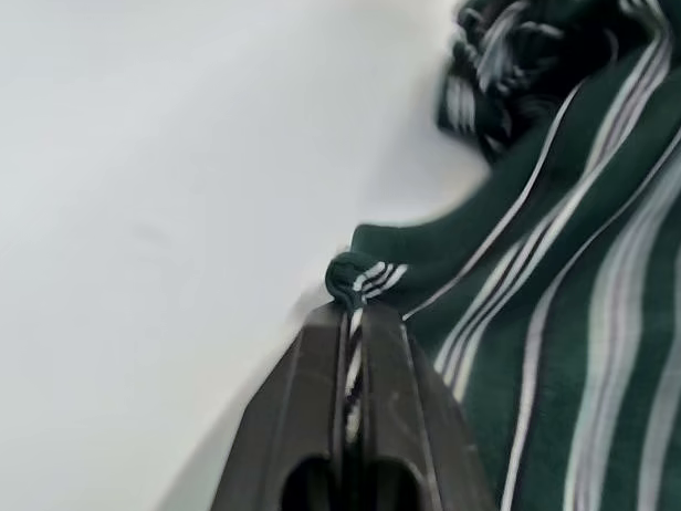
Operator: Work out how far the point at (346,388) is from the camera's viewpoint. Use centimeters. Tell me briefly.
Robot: I'd estimate 6.1 cm.
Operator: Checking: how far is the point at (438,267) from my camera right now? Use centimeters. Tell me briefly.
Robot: 10.6 cm, roughly.
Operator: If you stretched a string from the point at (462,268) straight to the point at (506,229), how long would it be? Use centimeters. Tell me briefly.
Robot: 2.0 cm
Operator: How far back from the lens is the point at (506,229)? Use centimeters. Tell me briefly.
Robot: The camera is 10.9 cm from the point at (506,229).
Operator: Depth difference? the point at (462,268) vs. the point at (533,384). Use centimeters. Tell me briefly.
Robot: It's 2.3 cm farther away.
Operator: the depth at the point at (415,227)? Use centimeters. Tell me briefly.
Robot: Roughly 11.4 cm.
